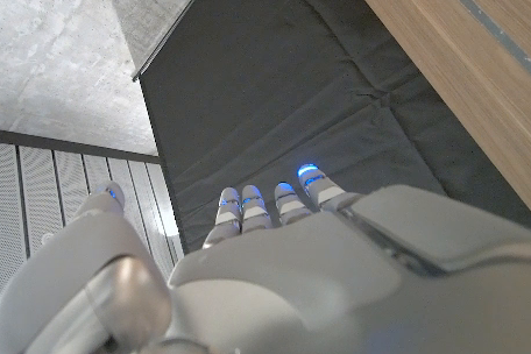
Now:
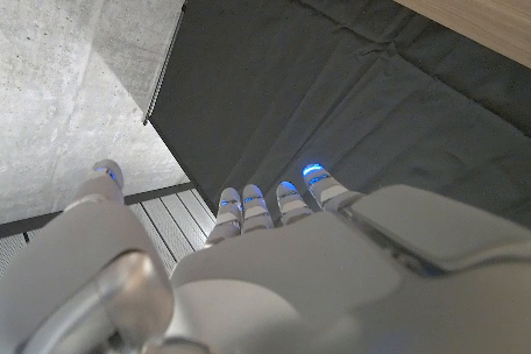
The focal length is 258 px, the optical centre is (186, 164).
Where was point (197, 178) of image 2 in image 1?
[166, 155]
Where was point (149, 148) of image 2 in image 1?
[131, 107]
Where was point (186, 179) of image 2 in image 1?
[156, 152]
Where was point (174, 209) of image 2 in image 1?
[137, 176]
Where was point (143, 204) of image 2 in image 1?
[109, 160]
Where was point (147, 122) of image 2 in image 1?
[136, 80]
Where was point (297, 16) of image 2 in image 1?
[312, 31]
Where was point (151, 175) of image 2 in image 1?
[126, 135]
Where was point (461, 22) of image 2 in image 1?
[455, 97]
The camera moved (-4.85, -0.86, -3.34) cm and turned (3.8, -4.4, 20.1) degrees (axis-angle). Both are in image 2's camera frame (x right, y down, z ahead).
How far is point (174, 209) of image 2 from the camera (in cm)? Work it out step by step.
Same point in image 1: (137, 176)
Lens distortion: small
Corrected for the turn = (137, 176) rotated by (-3.8, 4.4, -20.1) degrees = (167, 205)
Shift in x = 167 − 174 = -7 px, too small to triangulate
Estimated depth ≈ 205.8 cm
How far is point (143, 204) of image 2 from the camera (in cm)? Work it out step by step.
Same point in image 1: (109, 160)
Lens distortion: small
Corrected for the turn = (109, 160) rotated by (-3.8, 4.4, -20.1) degrees = (136, 200)
Shift in x = 136 − 143 = -7 px, too small to triangulate
Estimated depth ≈ 194.0 cm
